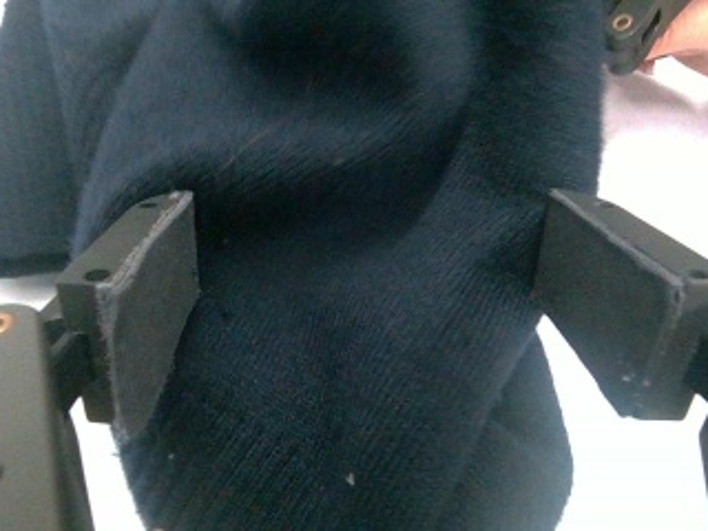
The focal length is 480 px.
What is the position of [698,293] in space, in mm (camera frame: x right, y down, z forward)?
(51, 4, 73)

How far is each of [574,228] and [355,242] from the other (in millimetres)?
45

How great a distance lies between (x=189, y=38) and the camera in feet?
0.351

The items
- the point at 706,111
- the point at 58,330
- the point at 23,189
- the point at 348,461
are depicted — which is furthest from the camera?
the point at 706,111

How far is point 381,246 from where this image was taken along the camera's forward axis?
10.9 cm

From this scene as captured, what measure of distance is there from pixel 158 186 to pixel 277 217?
2.7cm

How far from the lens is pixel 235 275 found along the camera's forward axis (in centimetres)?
10.9

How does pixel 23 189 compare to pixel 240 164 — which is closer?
pixel 240 164

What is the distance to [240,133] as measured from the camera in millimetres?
103

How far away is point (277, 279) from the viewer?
4.28 inches

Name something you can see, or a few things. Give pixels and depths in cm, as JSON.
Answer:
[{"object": "knit", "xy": [355, 366], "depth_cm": 10.1}]

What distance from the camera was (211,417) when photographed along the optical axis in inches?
3.75

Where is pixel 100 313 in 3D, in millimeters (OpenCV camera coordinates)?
(-39, 7, 72)

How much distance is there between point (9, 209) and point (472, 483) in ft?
0.560

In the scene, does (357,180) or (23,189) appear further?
(23,189)

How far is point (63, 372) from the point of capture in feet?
0.226

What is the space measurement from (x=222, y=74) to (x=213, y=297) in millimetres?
50

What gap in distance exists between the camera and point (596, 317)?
0.090 meters
